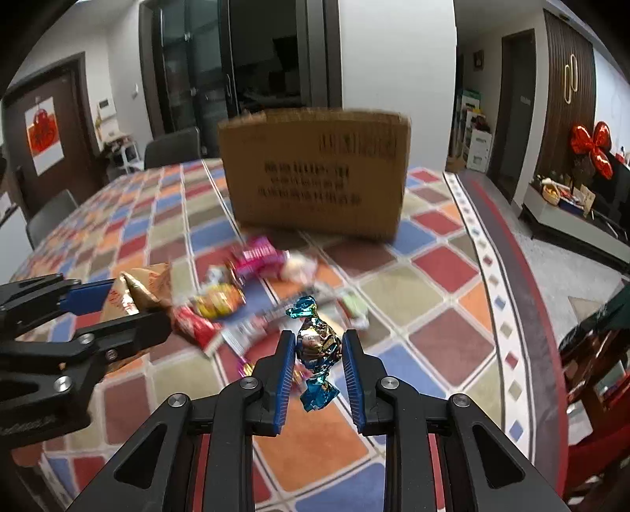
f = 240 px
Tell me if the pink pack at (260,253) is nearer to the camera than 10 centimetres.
no
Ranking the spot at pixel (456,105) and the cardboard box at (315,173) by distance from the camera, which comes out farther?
That's the spot at pixel (456,105).
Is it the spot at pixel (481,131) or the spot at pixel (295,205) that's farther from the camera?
The spot at pixel (481,131) is deeper.
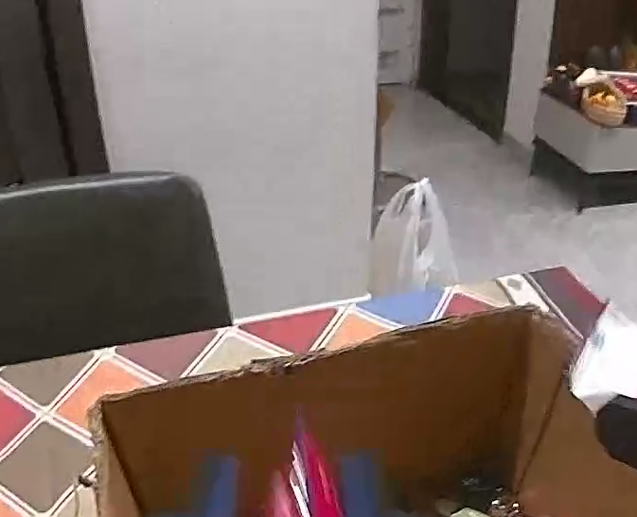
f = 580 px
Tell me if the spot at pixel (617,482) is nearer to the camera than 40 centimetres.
yes
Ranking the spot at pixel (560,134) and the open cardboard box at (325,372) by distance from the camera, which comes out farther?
That's the spot at pixel (560,134).
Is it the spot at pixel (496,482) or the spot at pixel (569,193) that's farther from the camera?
The spot at pixel (569,193) is deeper.
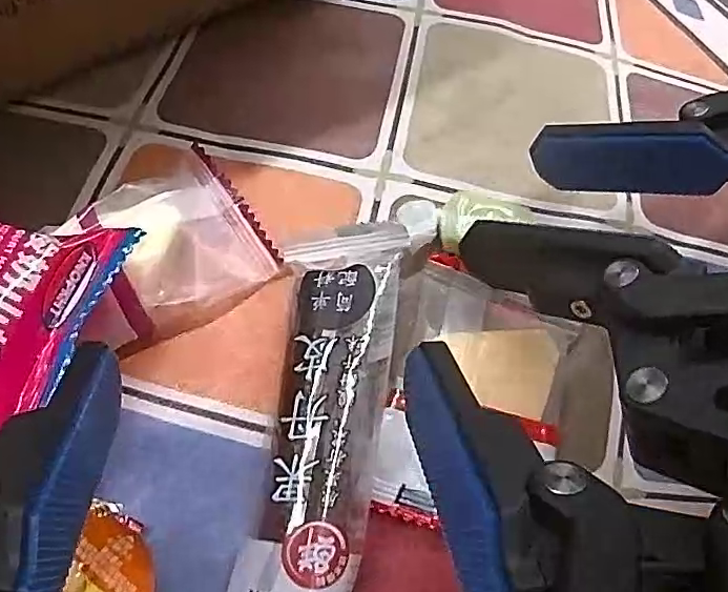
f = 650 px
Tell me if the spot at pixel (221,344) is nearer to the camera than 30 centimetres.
yes
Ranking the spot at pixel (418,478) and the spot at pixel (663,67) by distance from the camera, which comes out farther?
That's the spot at pixel (663,67).
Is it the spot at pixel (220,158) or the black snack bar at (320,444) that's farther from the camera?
The spot at pixel (220,158) is deeper.
